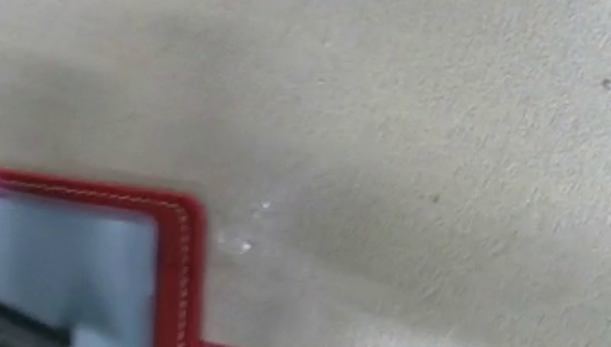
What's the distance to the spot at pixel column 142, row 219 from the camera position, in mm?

About 195 mm.

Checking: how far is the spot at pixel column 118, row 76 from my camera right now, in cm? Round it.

About 19 cm.

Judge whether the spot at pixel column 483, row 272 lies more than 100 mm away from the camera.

Yes.

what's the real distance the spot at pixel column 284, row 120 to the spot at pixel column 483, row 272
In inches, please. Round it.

About 2 in.

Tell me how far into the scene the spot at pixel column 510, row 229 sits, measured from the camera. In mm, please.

About 180 mm.

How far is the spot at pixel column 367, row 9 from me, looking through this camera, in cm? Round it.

About 18 cm.

